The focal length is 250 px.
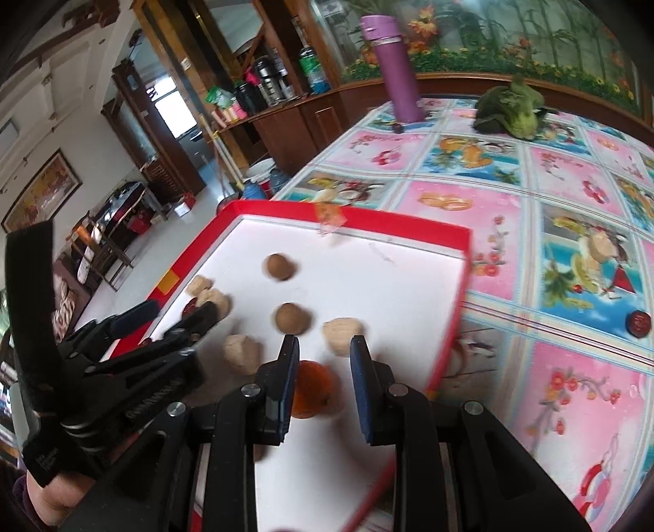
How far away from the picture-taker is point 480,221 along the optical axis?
185 mm

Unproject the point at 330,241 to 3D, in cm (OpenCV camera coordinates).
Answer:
(0.6, -3.1, 22.1)

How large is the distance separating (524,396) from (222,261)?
28.5cm

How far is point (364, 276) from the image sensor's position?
0.610 ft

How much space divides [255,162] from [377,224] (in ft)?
6.562

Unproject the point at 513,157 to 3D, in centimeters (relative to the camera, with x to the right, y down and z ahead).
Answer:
(23.9, -15.0, 22.4)

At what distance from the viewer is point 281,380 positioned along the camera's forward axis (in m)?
0.084

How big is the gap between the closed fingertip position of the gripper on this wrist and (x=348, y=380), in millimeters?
30

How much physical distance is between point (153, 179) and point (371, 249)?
4442 millimetres

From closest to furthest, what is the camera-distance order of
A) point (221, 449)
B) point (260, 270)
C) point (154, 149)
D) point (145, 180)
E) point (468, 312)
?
point (221, 449) → point (468, 312) → point (260, 270) → point (154, 149) → point (145, 180)

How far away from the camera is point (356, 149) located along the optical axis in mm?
346

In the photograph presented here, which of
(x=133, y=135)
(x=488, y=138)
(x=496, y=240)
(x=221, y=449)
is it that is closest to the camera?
(x=221, y=449)

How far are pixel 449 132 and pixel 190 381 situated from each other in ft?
1.422

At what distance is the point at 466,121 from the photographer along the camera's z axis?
32.2cm

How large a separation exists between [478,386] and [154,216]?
13.595ft

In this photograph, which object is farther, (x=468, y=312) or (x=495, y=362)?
(x=468, y=312)

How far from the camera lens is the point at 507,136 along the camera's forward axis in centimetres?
25.8

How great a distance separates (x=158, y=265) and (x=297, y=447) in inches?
101.71

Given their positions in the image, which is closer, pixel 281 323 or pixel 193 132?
pixel 281 323

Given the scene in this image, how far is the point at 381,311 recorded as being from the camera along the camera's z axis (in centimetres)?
16.3

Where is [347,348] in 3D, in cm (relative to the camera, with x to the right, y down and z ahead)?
(1.3, 4.1, 14.3)

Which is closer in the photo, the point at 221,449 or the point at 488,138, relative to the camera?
the point at 221,449

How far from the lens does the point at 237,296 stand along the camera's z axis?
21.3cm

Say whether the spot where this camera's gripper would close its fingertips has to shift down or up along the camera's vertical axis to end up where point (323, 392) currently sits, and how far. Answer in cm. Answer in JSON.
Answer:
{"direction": "down", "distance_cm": 2.3}

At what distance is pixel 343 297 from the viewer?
0.179m

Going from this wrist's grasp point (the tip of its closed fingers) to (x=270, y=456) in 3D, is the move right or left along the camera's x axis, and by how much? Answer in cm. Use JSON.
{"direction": "left", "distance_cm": 3.3}

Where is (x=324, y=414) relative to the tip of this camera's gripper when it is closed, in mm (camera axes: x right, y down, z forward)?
(-1, 42, 0)
